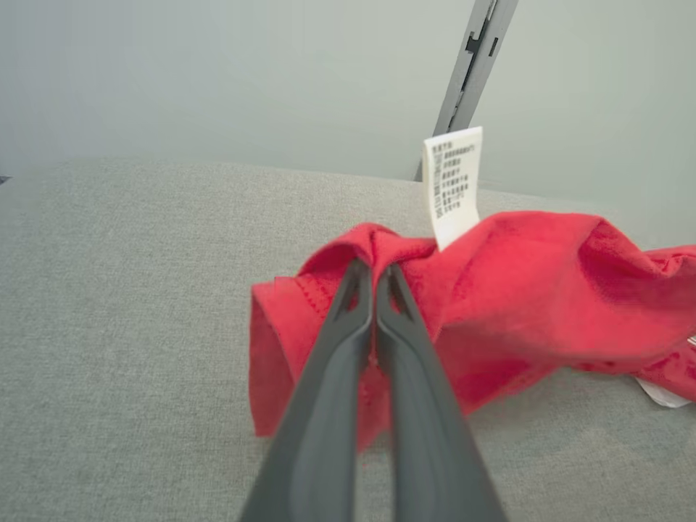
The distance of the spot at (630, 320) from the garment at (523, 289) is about 99 mm.
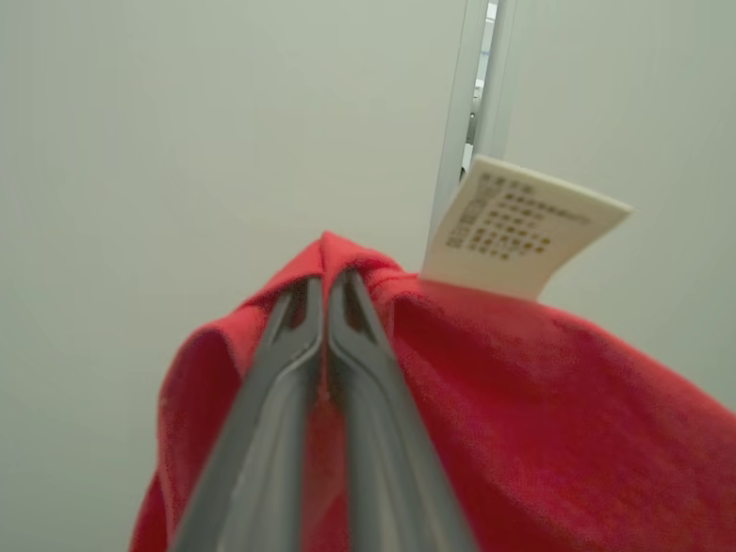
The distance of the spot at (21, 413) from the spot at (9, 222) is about 217 mm.
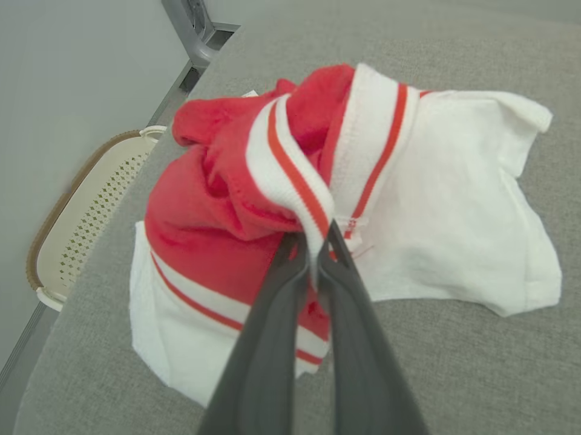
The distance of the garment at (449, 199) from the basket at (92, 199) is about 584 mm.
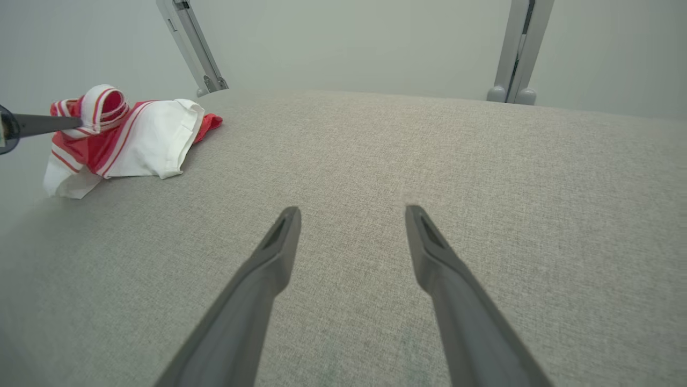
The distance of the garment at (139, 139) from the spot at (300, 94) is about 253 mm.
